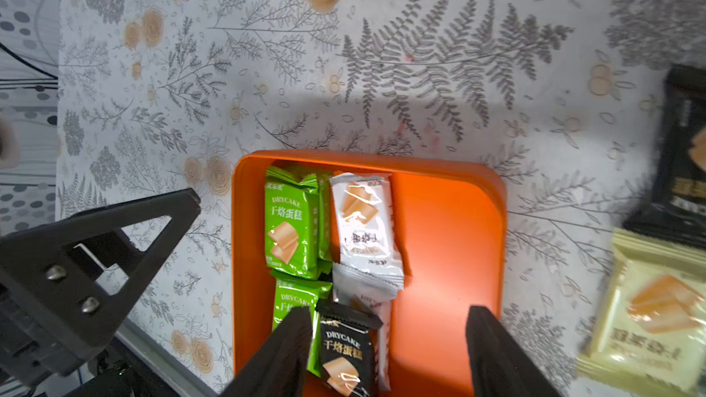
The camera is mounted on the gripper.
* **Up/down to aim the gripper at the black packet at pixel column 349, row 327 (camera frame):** Down
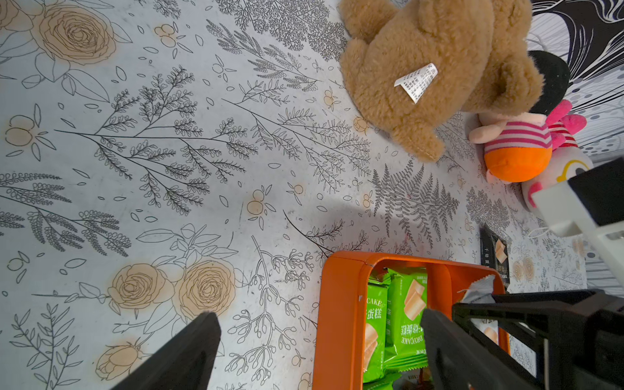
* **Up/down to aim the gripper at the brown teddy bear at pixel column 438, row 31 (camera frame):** Up
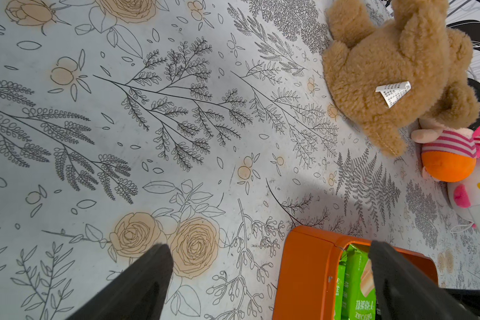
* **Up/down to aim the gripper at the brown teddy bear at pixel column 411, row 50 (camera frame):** Up
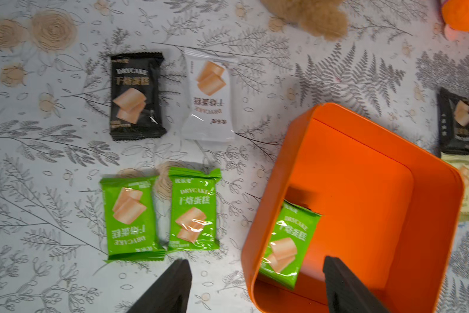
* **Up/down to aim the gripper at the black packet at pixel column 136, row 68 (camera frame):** Up
